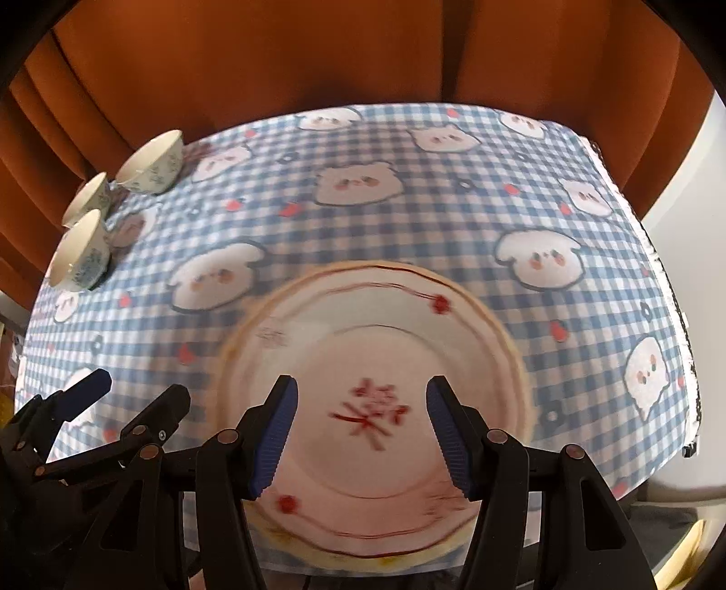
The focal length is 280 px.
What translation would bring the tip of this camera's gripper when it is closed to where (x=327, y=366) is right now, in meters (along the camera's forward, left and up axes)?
(0.054, 0.023, 0.000)

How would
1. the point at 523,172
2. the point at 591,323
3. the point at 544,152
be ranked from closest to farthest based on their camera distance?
1. the point at 591,323
2. the point at 523,172
3. the point at 544,152

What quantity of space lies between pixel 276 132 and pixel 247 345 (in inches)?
15.21

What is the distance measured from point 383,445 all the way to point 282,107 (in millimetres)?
514

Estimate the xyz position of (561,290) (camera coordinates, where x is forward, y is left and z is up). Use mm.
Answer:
(228, -202, 21)

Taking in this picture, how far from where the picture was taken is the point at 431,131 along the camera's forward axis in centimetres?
35.1

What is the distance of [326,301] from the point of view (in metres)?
0.182

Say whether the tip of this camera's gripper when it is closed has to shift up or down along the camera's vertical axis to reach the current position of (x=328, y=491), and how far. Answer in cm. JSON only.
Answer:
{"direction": "down", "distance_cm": 7.4}

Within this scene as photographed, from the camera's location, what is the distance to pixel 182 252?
0.908 feet

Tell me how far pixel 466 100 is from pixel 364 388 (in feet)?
1.636

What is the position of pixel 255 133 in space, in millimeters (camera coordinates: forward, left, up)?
(382, 179, 303)

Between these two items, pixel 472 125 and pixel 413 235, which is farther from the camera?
pixel 472 125

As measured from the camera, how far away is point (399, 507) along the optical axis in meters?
0.133

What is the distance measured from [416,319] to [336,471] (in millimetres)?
112

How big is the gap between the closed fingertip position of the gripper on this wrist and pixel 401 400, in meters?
0.055

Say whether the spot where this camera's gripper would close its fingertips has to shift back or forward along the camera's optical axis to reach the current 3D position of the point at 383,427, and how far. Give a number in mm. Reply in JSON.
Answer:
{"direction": "forward", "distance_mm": 37}

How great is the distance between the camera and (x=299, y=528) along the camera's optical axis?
0.399 ft

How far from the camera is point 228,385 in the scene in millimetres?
164

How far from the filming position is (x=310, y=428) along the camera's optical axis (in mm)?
168

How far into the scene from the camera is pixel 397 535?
0.384 ft

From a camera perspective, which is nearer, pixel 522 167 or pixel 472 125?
pixel 522 167

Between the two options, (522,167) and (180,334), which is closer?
(180,334)

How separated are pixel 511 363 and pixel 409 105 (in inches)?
16.69

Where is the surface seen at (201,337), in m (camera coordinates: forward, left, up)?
(0.229, 0.148, -0.024)

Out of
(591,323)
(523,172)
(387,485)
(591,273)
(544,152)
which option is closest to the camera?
(387,485)

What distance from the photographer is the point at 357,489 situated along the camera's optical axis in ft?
0.488

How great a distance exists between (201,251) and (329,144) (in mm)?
227
